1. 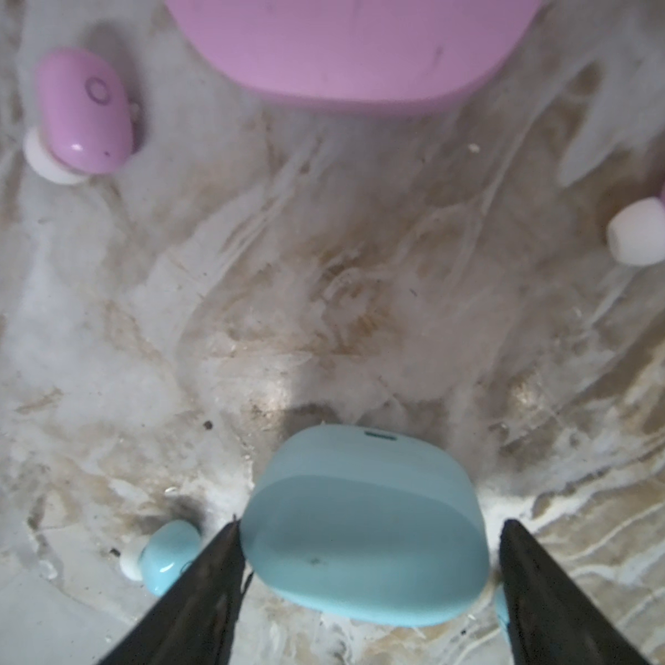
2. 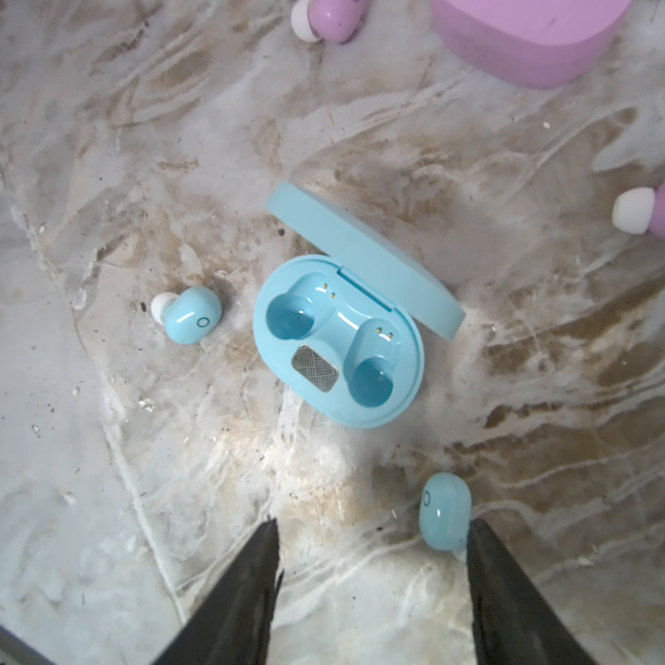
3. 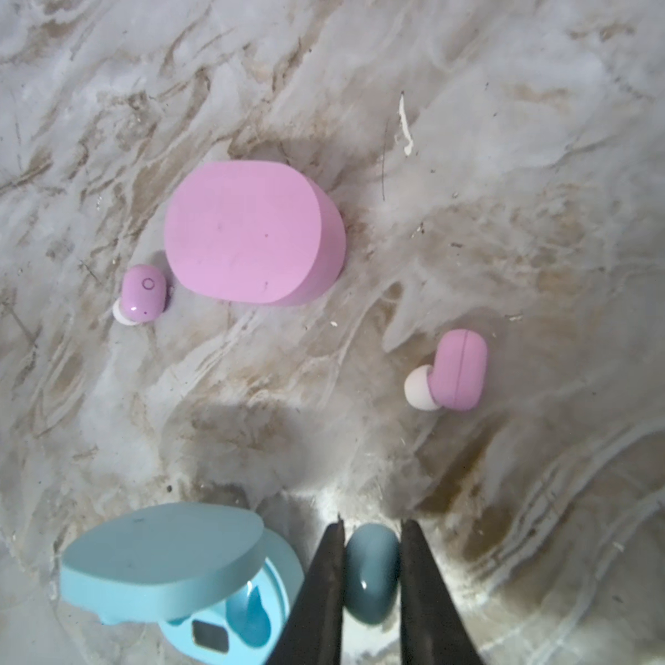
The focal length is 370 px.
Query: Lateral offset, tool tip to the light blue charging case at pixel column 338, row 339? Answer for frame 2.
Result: Left: 0.9 centimetres
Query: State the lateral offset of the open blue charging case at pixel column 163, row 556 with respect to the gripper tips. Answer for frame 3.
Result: Left: 5.5 centimetres
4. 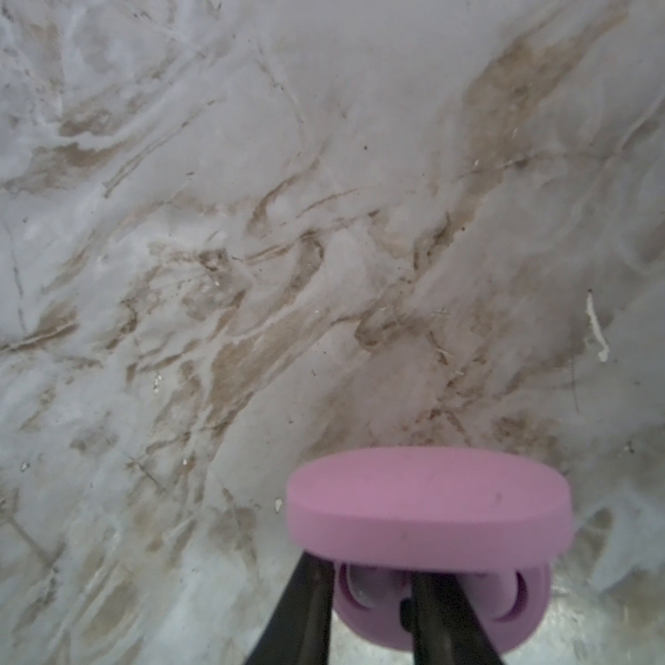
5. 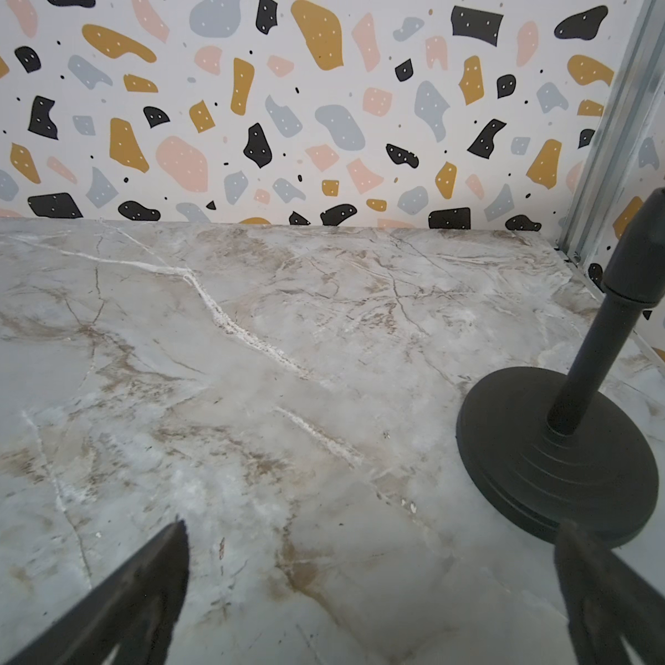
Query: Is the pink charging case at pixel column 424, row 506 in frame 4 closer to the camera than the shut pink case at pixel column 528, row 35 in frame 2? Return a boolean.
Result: True
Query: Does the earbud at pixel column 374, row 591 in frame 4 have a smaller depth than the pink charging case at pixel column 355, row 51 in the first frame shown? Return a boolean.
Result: False
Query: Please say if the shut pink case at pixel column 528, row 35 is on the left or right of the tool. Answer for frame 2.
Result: Right
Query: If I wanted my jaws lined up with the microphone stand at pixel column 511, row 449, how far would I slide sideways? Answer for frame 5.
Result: Right: 8.2 centimetres
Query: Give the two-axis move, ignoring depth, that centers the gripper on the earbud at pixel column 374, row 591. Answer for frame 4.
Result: Right: 0.2 centimetres, down: 1.1 centimetres
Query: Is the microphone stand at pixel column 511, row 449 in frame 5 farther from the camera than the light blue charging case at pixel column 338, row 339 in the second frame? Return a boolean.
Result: True
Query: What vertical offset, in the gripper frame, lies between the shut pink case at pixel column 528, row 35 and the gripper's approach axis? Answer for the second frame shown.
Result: Up: 10.9 centimetres
